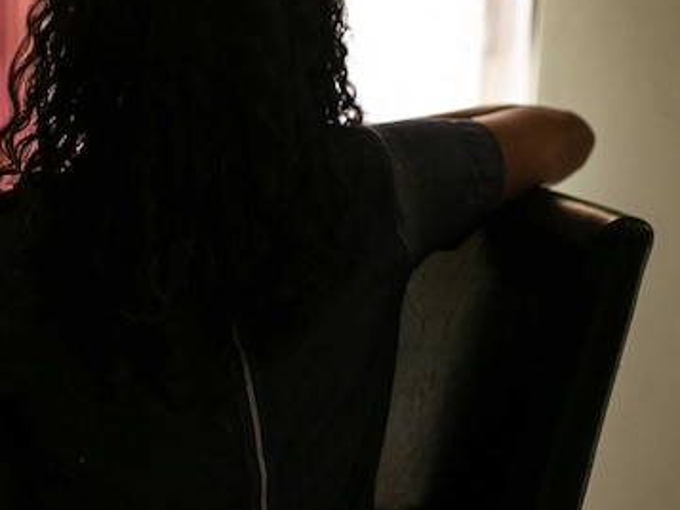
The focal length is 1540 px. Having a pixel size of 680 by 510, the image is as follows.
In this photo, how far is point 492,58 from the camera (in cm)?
222

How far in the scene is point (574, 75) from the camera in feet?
7.21

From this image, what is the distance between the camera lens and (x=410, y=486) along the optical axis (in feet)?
4.33

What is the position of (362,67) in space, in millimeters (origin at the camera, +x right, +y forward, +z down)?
(32, 2238, -271)

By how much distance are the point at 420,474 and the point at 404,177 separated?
0.94 ft

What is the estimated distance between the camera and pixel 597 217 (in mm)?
1082

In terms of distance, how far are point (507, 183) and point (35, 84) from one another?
0.38 meters

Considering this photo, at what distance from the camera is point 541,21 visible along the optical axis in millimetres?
2186

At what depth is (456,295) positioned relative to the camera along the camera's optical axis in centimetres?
128

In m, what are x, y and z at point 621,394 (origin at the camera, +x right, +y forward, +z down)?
(0.42, 2.31, 0.21)

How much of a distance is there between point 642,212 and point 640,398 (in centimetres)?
28

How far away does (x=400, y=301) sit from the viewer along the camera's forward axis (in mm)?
1178

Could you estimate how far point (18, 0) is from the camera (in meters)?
2.22

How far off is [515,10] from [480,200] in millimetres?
1065

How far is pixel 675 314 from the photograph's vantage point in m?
2.27

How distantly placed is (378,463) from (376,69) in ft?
3.51

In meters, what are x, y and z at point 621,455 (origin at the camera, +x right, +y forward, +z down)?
(0.42, 2.32, 0.30)

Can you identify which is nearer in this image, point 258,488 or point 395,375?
point 258,488

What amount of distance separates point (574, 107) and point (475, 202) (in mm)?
1047
